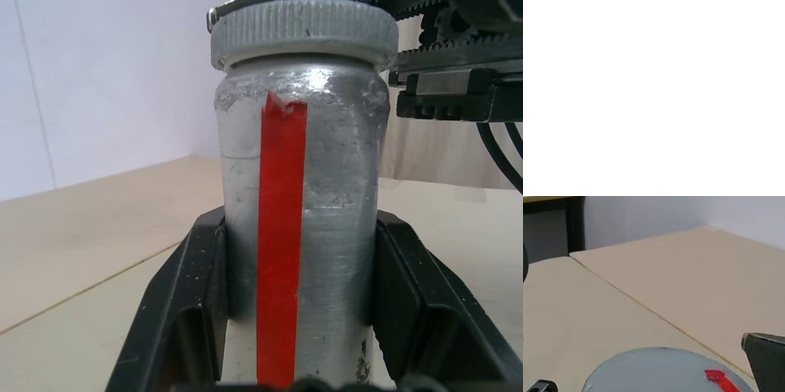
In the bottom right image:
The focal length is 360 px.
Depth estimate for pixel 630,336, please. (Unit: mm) 440mm.
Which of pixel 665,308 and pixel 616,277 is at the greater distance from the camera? Pixel 616,277.
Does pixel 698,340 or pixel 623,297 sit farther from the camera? Pixel 623,297.
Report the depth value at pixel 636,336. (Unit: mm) 440mm.
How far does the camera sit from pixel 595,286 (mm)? 572mm.
